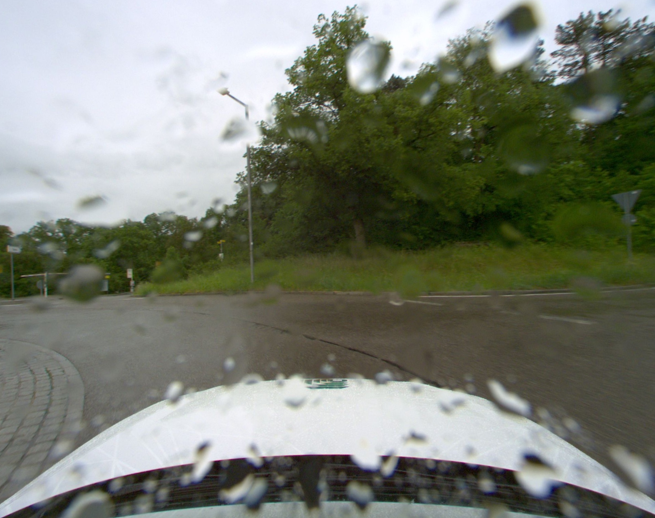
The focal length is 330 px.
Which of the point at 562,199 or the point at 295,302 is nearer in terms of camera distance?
the point at 295,302

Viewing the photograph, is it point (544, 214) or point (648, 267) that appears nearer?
point (648, 267)

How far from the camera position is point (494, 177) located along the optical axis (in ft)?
68.7

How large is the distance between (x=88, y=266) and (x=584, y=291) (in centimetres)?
5788

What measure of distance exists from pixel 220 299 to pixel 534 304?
31.5ft

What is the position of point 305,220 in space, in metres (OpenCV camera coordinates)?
(-1.83, -3.03, 25.83)

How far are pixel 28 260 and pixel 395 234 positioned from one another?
49.9 metres

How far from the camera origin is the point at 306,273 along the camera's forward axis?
47.4ft

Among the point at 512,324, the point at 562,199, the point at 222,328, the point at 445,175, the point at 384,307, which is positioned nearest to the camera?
the point at 512,324

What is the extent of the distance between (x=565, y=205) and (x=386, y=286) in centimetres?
1539

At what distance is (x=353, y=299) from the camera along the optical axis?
10.0 m

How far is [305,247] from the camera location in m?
23.1

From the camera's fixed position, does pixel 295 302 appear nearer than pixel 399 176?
Yes

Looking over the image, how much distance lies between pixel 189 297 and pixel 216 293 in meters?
1.24

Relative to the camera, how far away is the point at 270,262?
1864cm

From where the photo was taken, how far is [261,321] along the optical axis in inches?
295

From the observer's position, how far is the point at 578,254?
645 inches

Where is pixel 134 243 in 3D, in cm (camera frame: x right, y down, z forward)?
(-4068, -325, 6793)

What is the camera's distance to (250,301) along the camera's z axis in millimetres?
10992

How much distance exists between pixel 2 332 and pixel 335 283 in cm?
921

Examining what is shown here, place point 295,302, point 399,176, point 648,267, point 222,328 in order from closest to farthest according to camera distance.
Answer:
point 222,328 < point 295,302 < point 648,267 < point 399,176

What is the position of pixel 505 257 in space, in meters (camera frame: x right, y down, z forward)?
(8.06, -0.06, 15.44)

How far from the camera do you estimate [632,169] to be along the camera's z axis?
24955 millimetres
